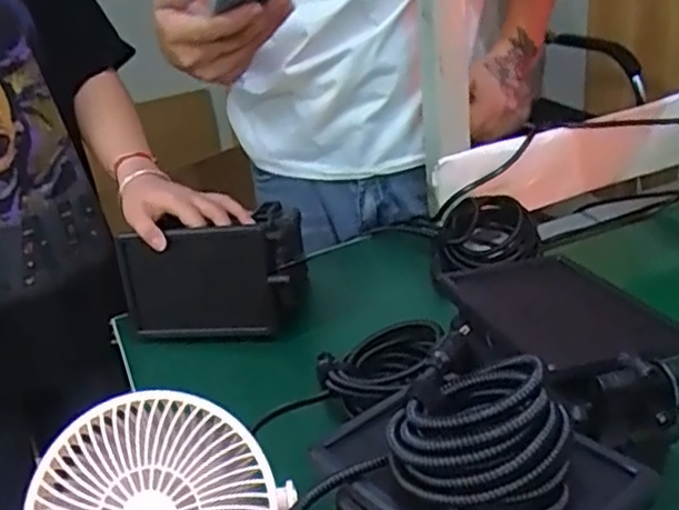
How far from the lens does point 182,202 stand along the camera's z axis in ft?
2.470

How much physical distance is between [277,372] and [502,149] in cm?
36.7

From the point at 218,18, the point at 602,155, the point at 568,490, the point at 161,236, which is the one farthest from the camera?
the point at 602,155

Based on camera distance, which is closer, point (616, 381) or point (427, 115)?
point (616, 381)

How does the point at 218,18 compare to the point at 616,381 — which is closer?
the point at 616,381

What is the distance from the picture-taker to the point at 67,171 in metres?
0.889

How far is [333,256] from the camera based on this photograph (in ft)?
3.043

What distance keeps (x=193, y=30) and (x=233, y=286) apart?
0.255 metres

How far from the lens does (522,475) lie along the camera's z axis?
1.179ft

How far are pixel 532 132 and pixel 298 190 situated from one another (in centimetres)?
30.9

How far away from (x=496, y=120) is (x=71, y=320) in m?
0.557

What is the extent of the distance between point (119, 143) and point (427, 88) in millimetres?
499

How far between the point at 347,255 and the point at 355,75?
0.717 ft

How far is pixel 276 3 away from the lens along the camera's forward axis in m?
0.649

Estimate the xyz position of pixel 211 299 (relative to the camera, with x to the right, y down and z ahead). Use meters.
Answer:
(-0.134, 0.046, 0.770)

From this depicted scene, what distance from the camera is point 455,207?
2.865 feet

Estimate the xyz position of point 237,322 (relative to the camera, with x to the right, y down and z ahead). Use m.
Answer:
(-0.107, 0.071, 0.769)

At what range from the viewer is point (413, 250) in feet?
2.901

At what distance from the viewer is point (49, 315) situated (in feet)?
2.782

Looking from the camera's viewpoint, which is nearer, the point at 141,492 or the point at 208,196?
the point at 141,492

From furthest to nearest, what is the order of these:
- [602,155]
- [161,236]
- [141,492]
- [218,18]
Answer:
[602,155], [161,236], [218,18], [141,492]

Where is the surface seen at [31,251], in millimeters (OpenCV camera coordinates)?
(-358, -4, 854)

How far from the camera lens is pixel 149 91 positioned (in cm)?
195.6
